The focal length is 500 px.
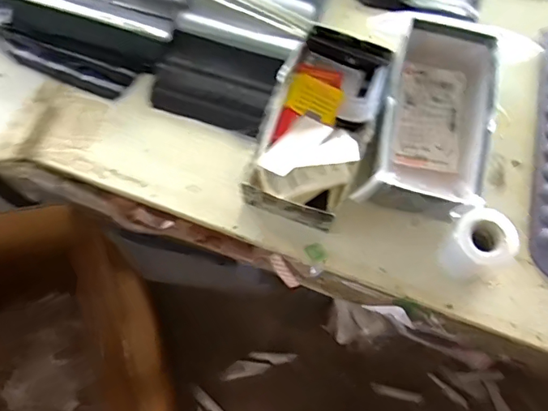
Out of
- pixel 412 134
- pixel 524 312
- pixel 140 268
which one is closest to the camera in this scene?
pixel 524 312

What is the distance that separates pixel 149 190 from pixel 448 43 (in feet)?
1.243

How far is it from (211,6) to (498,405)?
3.894 feet

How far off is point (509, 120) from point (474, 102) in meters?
0.049

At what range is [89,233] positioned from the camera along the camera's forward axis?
90.3cm

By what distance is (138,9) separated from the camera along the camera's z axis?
590 mm

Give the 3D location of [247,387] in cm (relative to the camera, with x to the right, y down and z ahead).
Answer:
(-6.9, 47.5, 128.7)

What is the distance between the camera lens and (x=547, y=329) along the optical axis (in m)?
0.522

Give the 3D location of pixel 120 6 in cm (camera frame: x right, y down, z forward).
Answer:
(-18.1, -23.3, 59.0)

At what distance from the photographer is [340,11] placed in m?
0.625

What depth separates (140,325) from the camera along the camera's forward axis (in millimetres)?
1024

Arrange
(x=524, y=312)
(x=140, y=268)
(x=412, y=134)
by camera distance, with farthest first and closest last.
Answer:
(x=140, y=268)
(x=412, y=134)
(x=524, y=312)

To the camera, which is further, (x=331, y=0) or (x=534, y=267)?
(x=331, y=0)

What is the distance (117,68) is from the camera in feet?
1.947

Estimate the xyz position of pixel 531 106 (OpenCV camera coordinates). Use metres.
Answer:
(0.300, -0.115, 0.586)

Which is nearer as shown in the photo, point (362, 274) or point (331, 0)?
point (362, 274)

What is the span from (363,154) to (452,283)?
17.7 cm

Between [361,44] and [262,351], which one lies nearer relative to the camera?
[361,44]

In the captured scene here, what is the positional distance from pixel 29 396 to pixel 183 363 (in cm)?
40.6

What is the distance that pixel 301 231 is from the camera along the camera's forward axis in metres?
0.549

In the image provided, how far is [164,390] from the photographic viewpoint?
41.83 inches

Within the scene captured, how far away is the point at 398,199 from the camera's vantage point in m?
0.525

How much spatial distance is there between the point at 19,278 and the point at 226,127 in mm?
865
